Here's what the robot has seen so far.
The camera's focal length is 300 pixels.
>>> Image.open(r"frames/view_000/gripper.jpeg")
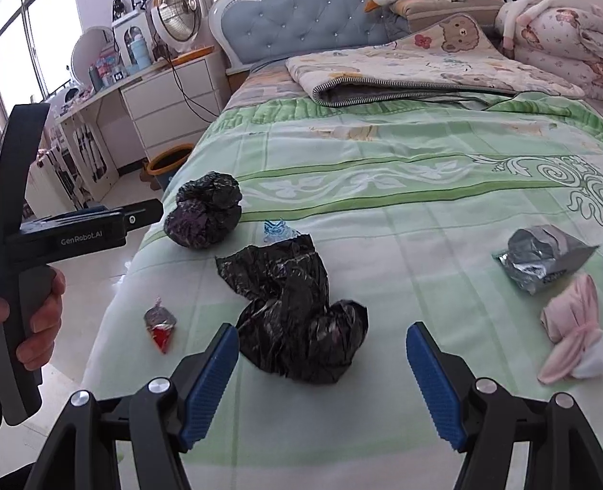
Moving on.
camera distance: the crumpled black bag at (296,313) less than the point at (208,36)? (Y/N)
Y
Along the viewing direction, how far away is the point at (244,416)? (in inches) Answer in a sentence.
The point at (244,416) has a depth from the camera of 6.1 inches.
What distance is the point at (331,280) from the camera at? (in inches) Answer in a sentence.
From where the picture was taken, the point at (331,280) is about 8.9 inches away.
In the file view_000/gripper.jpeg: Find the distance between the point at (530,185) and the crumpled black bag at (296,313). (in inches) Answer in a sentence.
Measured point to point, the point at (530,185) and the crumpled black bag at (296,313) are 12.7 inches apart.
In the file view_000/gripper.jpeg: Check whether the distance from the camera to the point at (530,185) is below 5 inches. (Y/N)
N
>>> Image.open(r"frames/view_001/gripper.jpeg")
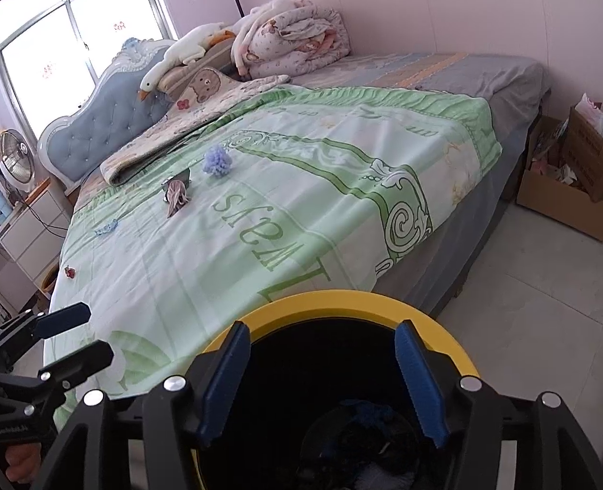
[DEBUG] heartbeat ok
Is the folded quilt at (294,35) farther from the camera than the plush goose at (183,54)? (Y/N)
N
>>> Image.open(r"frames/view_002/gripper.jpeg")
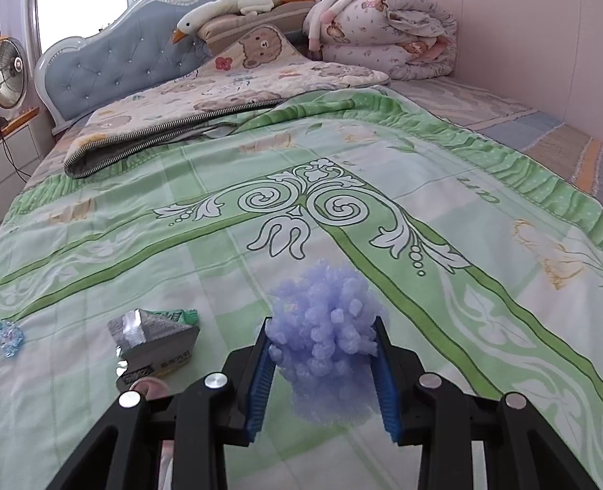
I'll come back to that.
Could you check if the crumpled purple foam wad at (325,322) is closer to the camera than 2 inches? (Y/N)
N
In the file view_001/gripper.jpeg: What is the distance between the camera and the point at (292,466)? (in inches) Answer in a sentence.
The camera sees the point at (292,466) at a depth of 13.9 inches.
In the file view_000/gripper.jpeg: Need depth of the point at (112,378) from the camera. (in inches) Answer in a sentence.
The camera depth at the point at (112,378) is 7.1 inches.
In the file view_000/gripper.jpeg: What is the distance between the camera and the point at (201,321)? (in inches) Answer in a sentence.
The camera is separated from the point at (201,321) by 8.4 inches.
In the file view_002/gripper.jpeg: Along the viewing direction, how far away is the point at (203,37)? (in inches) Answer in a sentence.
Seen from the camera, the point at (203,37) lies at a depth of 45.0 inches.
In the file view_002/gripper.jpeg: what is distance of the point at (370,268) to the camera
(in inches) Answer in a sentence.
The distance from the camera to the point at (370,268) comes out to 9.8 inches.
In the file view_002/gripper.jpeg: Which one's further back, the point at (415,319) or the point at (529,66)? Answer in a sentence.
Between the point at (415,319) and the point at (529,66), the object deeper in the scene is the point at (529,66).
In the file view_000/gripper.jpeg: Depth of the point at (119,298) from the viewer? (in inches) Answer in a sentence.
In camera coordinates, the point at (119,298) has a depth of 10.0 inches.
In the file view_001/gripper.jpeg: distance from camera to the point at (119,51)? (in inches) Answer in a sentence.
The point at (119,51) lies at roughly 63.2 inches from the camera.
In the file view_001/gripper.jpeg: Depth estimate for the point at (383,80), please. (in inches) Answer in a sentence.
Looking through the camera, the point at (383,80) is about 34.9 inches away.
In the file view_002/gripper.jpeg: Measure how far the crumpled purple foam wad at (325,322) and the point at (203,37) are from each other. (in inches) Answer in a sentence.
The actual distance between the crumpled purple foam wad at (325,322) and the point at (203,37) is close to 61.9 inches.
